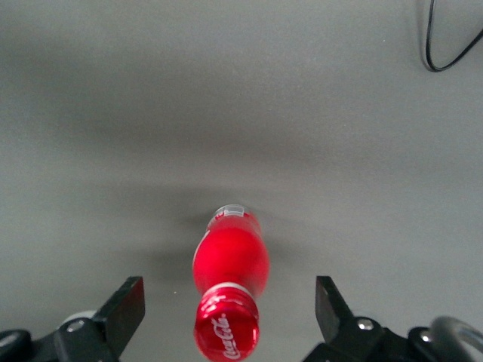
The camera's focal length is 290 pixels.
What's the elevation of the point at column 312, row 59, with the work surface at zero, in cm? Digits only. 0.0
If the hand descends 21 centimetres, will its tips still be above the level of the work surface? Nope.
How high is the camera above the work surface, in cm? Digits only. 29.0
